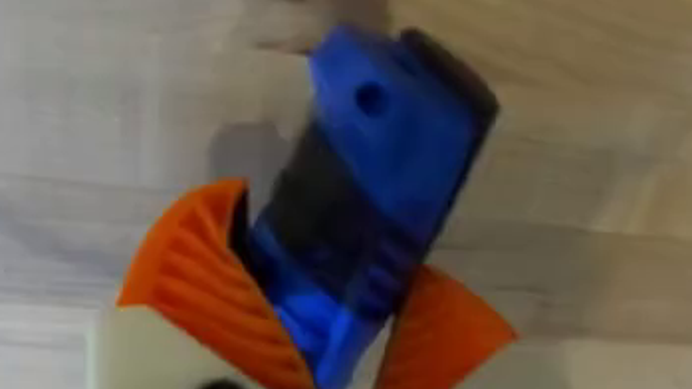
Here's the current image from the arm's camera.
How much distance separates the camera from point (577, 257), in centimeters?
25.3 centimeters
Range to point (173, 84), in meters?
0.208 meters
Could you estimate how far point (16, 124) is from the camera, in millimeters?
207 millimeters
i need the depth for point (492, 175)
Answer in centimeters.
23.5 centimeters
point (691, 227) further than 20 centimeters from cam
yep
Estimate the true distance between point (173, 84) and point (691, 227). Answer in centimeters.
18.1 centimeters
